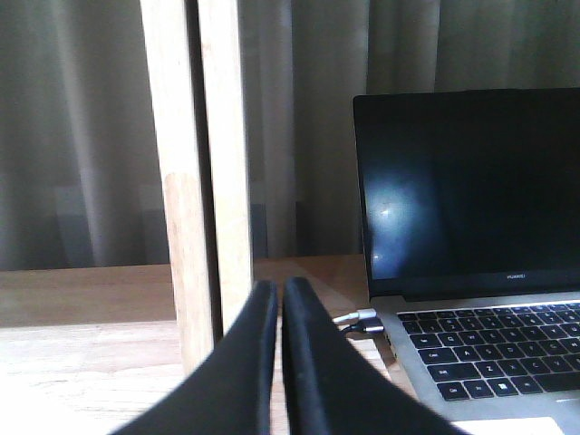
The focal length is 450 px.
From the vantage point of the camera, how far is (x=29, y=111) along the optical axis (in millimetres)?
589

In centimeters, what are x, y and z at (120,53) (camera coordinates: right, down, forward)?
(-20.4, -18.5, 57.8)

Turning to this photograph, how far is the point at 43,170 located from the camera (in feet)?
2.00

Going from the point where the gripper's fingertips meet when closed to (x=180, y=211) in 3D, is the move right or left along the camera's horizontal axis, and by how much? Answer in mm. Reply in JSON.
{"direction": "left", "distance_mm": 51}

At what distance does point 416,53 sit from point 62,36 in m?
0.44

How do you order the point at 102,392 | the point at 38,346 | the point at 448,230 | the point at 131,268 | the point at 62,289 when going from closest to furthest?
the point at 102,392
the point at 38,346
the point at 448,230
the point at 62,289
the point at 131,268

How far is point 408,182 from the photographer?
0.47 meters

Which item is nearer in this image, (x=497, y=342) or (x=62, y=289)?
(x=497, y=342)

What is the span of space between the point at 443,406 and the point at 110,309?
0.33 m

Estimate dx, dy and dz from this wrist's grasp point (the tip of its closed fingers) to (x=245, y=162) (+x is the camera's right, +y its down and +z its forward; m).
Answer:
(-0.018, -0.048, 0.107)

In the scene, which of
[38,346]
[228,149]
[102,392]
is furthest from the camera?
[38,346]

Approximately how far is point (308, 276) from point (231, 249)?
11.52 inches

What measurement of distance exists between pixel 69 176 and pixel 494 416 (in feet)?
1.84

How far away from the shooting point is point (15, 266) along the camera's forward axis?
635 millimetres

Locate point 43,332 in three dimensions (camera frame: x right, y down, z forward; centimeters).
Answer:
(-22.4, 12.7, 43.1)

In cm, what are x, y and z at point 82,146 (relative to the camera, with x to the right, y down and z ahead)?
(-26.3, -6.9, 60.4)

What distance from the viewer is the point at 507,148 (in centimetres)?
47.6

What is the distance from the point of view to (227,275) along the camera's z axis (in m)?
0.25

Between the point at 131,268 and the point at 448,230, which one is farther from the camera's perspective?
the point at 131,268

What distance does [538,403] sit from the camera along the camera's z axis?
312 mm

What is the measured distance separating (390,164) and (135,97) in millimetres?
345

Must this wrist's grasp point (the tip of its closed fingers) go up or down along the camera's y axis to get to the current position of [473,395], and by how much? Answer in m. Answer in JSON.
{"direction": "down", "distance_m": 0.109}

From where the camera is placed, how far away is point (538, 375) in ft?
1.11

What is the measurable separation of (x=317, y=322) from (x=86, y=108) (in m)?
0.58

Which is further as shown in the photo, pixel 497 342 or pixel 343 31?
pixel 343 31

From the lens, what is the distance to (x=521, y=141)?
47.8 cm

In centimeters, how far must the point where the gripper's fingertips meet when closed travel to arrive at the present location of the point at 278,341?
16.2
